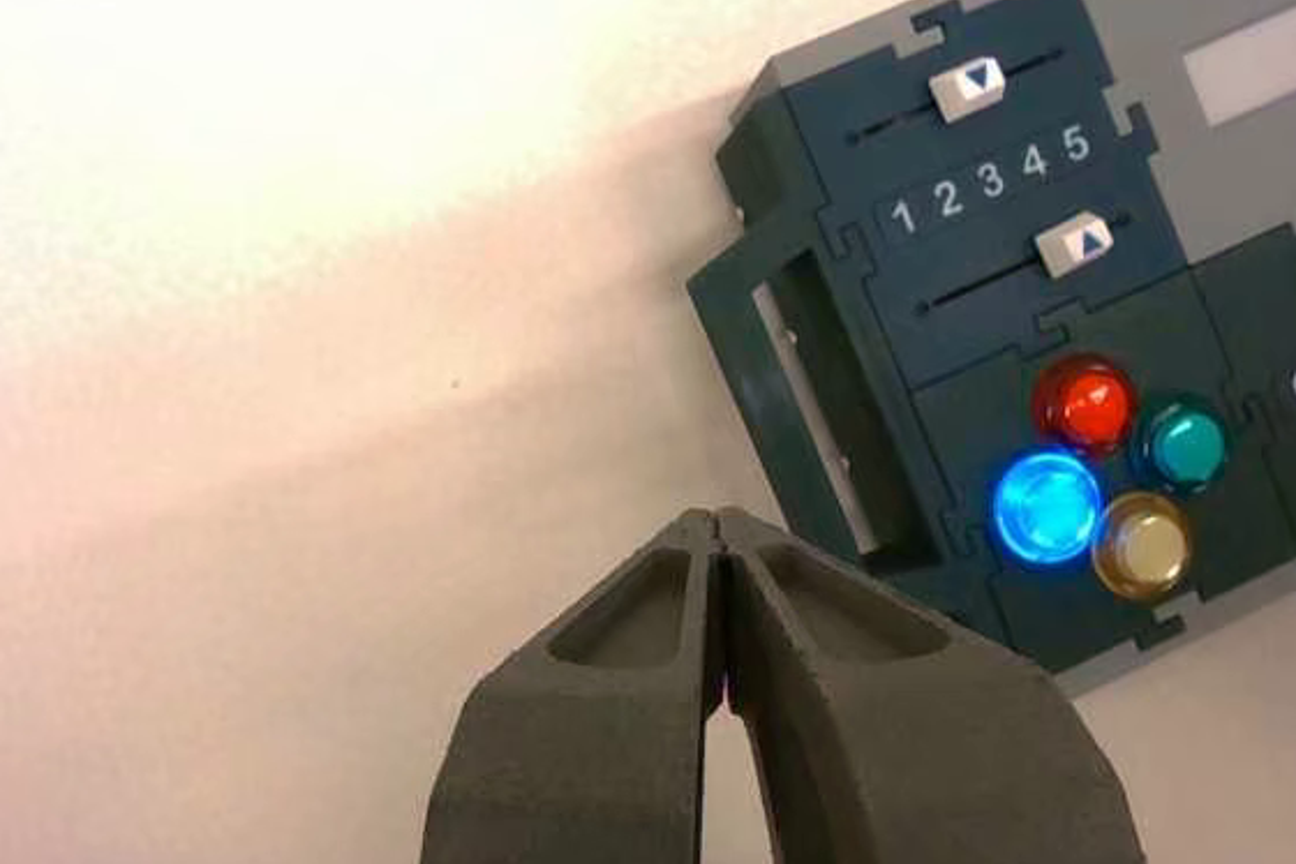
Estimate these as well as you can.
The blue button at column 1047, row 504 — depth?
Maybe 11.8 in.
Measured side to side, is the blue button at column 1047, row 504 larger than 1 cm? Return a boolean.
True
